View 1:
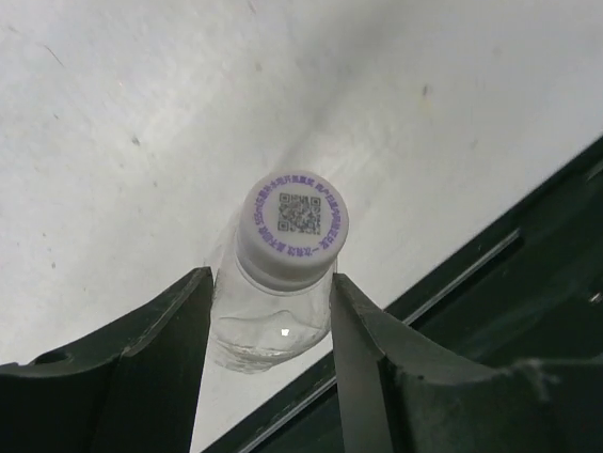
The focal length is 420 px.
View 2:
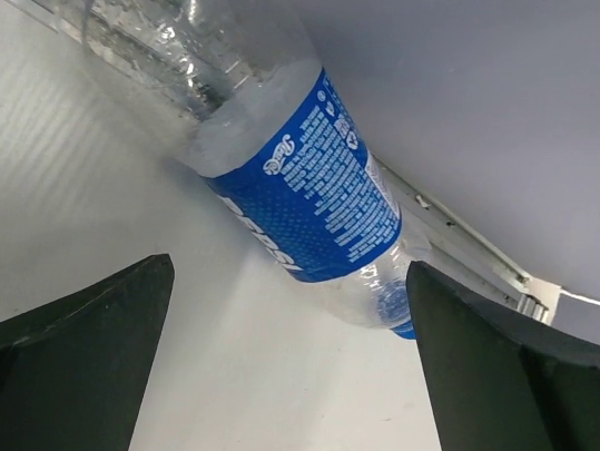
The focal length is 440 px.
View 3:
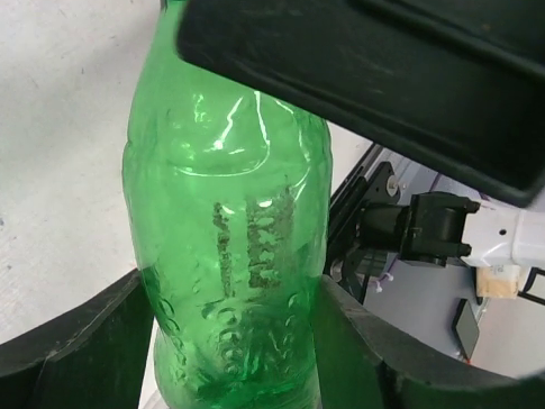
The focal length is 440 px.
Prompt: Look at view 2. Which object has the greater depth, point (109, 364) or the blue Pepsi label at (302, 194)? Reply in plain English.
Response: Of point (109, 364) and the blue Pepsi label at (302, 194), the one farther from the camera is the blue Pepsi label at (302, 194).

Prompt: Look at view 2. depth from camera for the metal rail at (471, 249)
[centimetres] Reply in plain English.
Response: The metal rail at (471, 249) is at a depth of 39.1 cm.

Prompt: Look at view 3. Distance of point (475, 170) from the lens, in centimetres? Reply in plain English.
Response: Point (475, 170) has a depth from the camera of 9.6 cm.

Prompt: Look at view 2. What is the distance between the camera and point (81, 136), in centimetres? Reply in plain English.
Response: From the look of it, point (81, 136) is 15.4 cm from the camera.

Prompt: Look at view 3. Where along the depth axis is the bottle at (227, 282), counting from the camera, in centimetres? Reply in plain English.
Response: Along the camera's viewing axis, the bottle at (227, 282) is 12.0 cm out.

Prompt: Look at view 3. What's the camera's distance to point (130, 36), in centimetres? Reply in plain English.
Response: Point (130, 36) sits 33.9 cm from the camera.

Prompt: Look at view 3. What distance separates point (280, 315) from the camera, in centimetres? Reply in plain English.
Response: Relative to the camera, point (280, 315) sits at a depth of 12.8 cm.

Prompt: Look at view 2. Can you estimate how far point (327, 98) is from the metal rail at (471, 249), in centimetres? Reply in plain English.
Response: Taking depth into account, the metal rail at (471, 249) and point (327, 98) are 28.5 cm apart.

